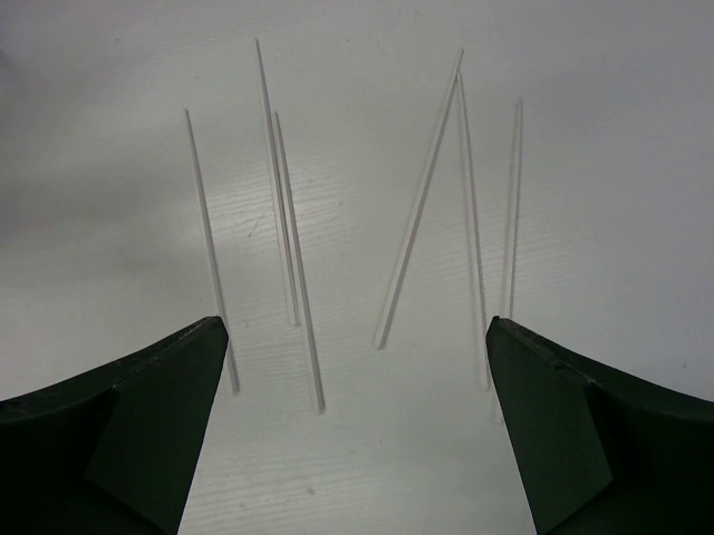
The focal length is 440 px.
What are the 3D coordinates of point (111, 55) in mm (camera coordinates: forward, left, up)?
(373, 208, 181)

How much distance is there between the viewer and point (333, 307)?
0.328m

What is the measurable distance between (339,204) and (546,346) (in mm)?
240

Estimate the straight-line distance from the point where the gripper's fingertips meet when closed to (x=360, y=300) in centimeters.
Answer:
17.6

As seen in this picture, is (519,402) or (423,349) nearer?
(519,402)

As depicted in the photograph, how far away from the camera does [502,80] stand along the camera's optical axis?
0.323 m

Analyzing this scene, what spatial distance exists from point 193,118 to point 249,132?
5.0 cm

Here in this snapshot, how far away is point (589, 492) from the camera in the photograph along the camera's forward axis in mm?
83

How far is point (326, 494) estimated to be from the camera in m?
0.317

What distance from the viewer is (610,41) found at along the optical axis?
314 mm

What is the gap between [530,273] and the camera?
309 millimetres

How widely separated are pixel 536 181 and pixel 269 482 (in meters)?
0.294

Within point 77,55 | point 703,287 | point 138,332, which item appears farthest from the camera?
point 77,55

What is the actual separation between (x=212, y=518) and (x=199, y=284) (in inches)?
6.97

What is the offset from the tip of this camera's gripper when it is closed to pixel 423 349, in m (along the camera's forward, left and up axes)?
(0.167, -0.050, -0.039)

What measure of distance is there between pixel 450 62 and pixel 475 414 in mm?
259

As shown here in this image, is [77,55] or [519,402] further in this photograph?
[77,55]

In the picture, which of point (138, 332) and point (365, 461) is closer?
point (365, 461)

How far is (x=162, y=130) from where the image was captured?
360mm

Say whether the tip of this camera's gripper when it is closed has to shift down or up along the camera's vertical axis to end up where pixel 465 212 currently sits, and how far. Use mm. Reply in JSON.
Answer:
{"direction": "up", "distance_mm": 60}

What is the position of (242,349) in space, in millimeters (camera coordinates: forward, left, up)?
(335, 84, -64)

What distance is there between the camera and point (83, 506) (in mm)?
75

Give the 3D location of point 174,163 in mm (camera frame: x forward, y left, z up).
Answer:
(356, 145, 83)

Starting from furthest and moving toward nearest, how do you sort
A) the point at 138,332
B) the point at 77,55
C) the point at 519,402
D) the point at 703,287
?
the point at 77,55
the point at 138,332
the point at 703,287
the point at 519,402

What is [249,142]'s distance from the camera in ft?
1.142

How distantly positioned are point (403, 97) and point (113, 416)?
30.6 cm

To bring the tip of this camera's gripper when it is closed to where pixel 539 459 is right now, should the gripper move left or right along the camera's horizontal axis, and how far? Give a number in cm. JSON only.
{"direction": "right", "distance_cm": 4.5}
